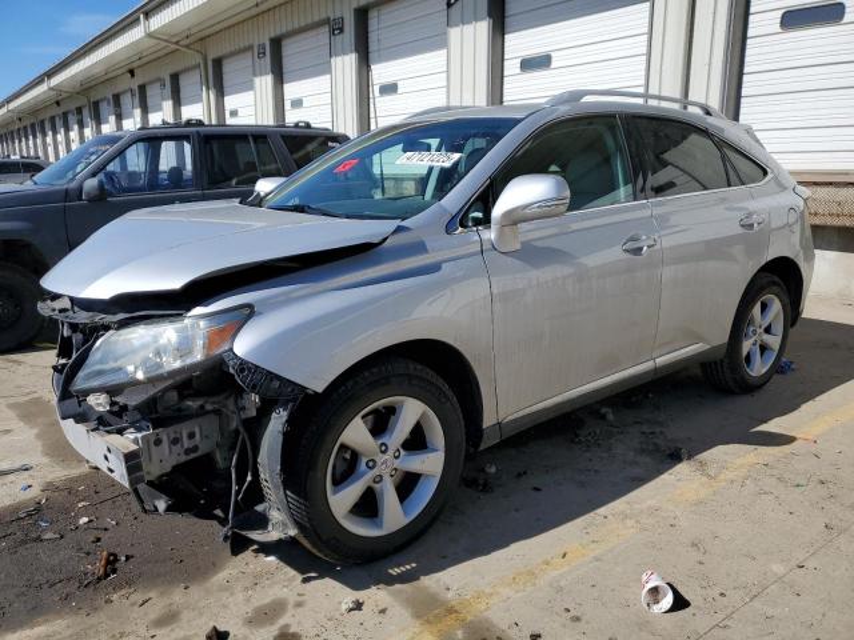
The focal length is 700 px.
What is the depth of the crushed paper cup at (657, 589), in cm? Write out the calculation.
Edges: (655, 572), (655, 613)
Physical span ≈ 15.1 cm
Apparent span = 613 - 572 = 41 px
Depth = focal length * physical span / apparent span = 700 * 15.1 / 41 = 257.8 cm
